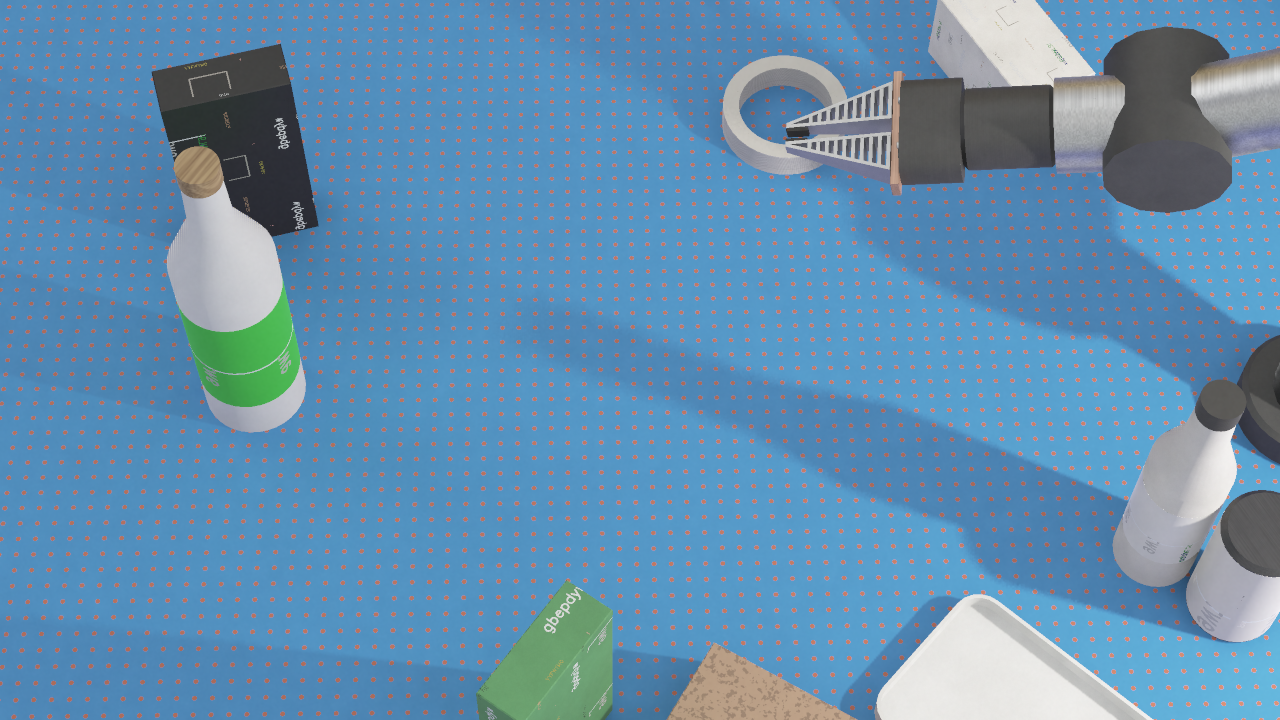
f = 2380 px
Of the bottle at (233, 303) and the spot at (775, 161), the camera is closer to the bottle at (233, 303).
Between the spot at (1059, 91) and the spot at (180, 398), the greater distance from the camera belongs to the spot at (180, 398).
Measured from the camera, the can at (1239, 571) is 1.6 metres away.
